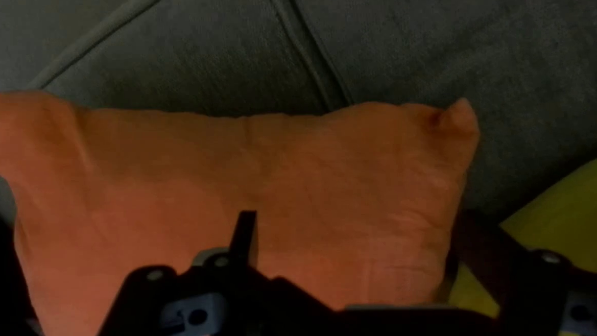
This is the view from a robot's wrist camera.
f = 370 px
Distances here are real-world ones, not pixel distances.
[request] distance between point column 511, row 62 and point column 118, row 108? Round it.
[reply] 40cm
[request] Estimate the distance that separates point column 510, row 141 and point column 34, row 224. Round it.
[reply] 40cm
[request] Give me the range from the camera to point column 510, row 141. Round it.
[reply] 36cm
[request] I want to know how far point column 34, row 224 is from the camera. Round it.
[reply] 26cm
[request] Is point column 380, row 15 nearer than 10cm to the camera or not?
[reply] No
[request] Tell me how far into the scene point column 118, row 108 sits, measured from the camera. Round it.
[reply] 41cm
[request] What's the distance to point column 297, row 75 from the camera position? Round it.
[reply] 37cm
